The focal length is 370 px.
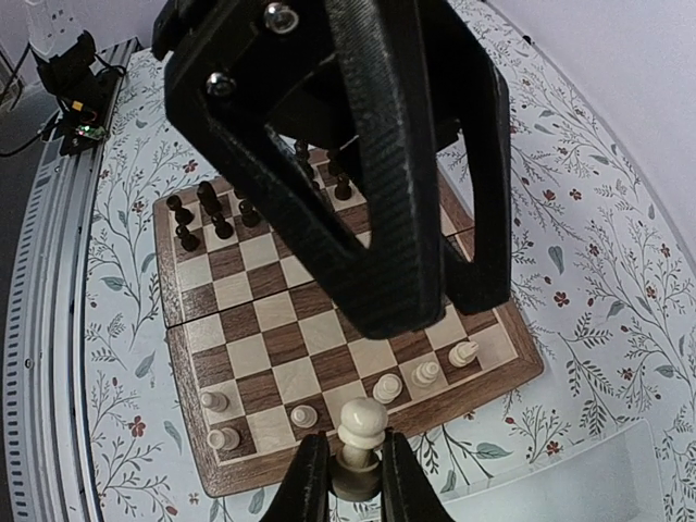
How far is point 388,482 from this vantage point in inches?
2.71

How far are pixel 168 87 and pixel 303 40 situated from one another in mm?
38

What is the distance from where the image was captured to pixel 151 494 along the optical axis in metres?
0.242

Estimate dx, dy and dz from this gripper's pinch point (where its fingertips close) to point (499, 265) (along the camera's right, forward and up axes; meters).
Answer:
(0.040, 0.004, 0.050)

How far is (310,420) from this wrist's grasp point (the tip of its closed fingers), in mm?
173

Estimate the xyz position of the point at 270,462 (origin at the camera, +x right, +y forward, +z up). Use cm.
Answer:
(-5.8, 24.0, -15.0)

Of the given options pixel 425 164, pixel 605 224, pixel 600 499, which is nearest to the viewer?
pixel 425 164

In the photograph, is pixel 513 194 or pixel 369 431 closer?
pixel 369 431

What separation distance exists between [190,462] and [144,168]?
33.7 cm

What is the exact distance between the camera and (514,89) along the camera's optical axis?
46.6cm

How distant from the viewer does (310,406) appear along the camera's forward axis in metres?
0.257

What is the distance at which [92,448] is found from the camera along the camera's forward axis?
254mm

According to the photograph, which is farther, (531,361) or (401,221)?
(531,361)

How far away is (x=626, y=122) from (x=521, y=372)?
437mm

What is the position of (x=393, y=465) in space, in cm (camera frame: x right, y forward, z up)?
(1.0, 7.3, -4.6)

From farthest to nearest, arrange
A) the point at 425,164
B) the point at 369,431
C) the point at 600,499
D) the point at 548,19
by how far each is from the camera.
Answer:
1. the point at 548,19
2. the point at 600,499
3. the point at 369,431
4. the point at 425,164

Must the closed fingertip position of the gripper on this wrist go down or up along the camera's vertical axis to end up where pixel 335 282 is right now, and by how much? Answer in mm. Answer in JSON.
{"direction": "up", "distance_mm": 48}

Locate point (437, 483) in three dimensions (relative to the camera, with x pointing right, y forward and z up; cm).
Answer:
(7.0, 25.2, -17.9)

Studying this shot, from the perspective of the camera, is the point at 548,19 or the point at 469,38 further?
the point at 548,19

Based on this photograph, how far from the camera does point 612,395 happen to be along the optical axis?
27.6 cm

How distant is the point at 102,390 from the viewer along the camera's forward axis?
28.0 cm

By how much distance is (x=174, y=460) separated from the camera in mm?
257

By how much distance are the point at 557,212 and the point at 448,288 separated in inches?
13.21

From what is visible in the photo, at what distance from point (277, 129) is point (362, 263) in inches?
2.79

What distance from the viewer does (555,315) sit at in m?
0.314

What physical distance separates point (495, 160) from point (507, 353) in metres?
0.222

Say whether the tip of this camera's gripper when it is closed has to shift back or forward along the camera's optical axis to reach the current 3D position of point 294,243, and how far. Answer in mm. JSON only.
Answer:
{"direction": "back", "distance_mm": 22}
